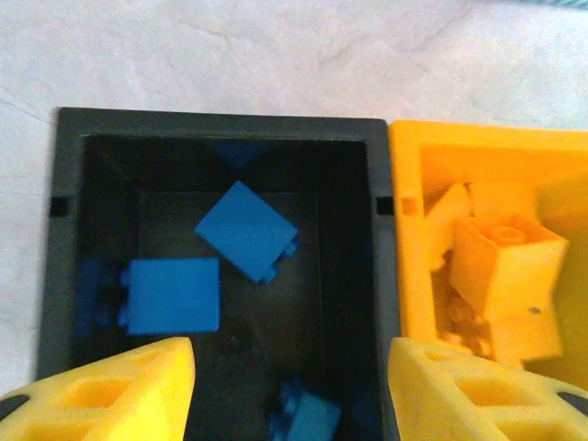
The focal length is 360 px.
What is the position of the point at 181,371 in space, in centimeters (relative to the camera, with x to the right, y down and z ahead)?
(-2.5, 3.5, 8.4)

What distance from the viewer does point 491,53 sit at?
0.820 ft

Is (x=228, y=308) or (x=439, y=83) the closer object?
(x=228, y=308)

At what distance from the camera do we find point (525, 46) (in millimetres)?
256

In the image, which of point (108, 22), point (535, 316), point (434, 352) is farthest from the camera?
point (108, 22)

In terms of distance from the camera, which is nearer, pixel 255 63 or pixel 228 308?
pixel 228 308

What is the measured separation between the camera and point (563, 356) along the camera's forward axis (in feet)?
0.61

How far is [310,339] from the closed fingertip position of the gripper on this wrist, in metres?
0.11

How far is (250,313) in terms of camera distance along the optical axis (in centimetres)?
19.4

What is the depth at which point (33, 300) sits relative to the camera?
181 millimetres

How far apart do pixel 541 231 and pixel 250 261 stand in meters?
0.13

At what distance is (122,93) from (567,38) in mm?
311

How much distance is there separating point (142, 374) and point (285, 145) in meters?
0.09

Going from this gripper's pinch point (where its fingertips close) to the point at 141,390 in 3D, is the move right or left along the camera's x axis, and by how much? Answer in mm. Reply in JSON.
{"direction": "left", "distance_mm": 27}

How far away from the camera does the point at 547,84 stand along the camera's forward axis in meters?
0.25

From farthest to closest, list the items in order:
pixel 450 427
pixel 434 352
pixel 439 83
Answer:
pixel 439 83 > pixel 434 352 > pixel 450 427

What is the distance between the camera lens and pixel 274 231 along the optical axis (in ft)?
0.56

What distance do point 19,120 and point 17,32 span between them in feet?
0.17

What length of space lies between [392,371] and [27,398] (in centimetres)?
7.8

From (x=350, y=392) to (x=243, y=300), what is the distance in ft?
0.24

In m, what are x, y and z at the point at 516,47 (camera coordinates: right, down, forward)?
(0.163, -0.124, 0.254)

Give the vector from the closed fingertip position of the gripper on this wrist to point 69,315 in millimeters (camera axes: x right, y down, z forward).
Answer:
(-70, -6, 19)

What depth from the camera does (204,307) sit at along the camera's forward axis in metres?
0.16

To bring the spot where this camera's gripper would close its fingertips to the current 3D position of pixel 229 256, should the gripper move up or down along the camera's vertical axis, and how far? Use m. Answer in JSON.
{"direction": "up", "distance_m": 0.019}

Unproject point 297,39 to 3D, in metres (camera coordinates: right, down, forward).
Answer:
(0.005, -0.115, 0.228)

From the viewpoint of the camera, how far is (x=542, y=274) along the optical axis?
0.524ft
